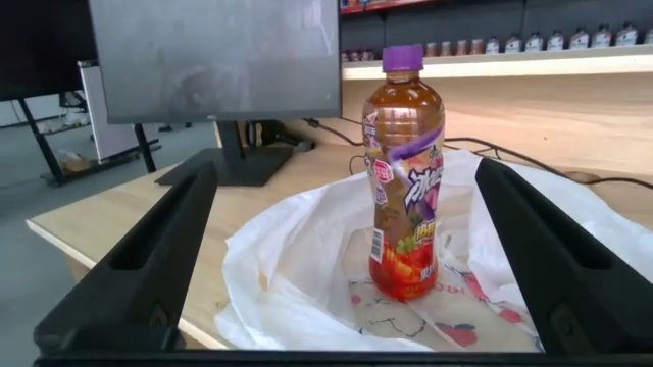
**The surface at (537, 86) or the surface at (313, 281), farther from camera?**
Of the surface at (537, 86) and the surface at (313, 281), the camera is farther from the surface at (537, 86).

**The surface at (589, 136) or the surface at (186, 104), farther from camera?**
Of the surface at (589, 136) and the surface at (186, 104), the camera is farther from the surface at (186, 104).

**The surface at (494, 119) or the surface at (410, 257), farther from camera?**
Of the surface at (494, 119) and the surface at (410, 257), the camera is farther from the surface at (494, 119).

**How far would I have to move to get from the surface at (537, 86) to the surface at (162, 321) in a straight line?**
In the real scene, the surface at (537, 86) and the surface at (162, 321) are separated by 61 cm, point to point.

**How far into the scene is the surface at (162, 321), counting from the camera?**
Measured from the camera, the surface at (162, 321) is 8 cm away.

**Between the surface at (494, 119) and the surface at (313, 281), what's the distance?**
The direct distance between the surface at (494, 119) and the surface at (313, 281) works out to 44 cm.

